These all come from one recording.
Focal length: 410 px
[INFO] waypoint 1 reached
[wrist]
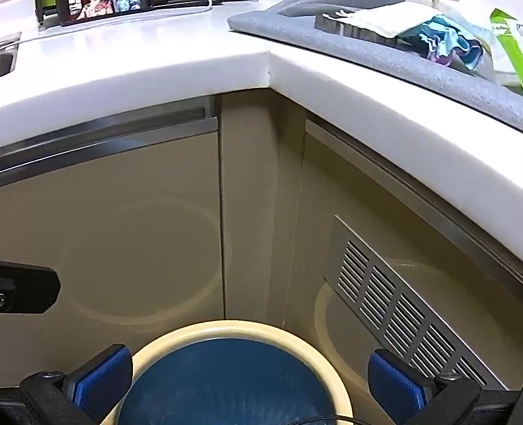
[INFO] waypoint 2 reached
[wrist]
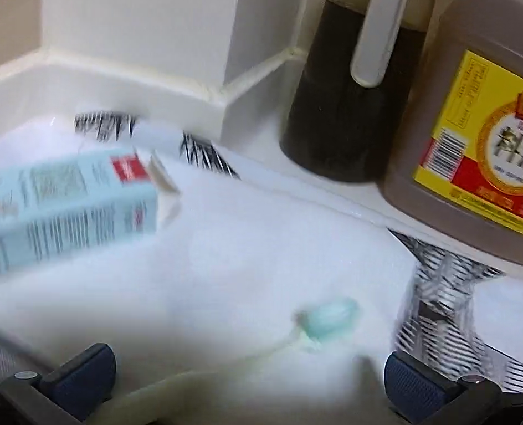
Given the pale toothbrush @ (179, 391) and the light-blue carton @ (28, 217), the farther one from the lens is the light-blue carton.
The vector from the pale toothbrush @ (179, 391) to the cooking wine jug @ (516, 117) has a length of 9 in.
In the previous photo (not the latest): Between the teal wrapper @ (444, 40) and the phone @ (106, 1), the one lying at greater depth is the phone.
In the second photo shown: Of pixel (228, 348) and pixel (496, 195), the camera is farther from pixel (496, 195).
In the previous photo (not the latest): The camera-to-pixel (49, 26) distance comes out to 24 in.
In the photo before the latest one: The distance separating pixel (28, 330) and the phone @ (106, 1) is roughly 22 in.
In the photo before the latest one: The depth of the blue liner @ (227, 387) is 23 in.
